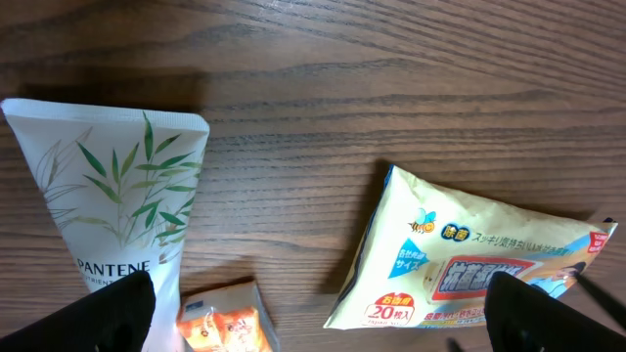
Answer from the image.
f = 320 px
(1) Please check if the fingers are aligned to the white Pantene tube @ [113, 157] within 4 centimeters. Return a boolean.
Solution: False
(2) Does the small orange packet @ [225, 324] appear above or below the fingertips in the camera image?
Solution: Below.
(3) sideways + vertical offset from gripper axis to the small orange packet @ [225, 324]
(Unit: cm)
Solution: 5.5 centimeters to the left, then 9.9 centimeters down.
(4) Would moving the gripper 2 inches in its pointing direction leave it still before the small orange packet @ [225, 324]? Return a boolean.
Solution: True
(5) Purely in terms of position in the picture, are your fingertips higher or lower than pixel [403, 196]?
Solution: Lower.
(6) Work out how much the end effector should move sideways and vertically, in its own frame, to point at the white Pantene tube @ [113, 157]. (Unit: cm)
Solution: 8.3 centimeters to the left, then 2.1 centimeters up.
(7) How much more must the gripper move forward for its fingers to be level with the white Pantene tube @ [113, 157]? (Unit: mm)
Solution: 51 millimeters.
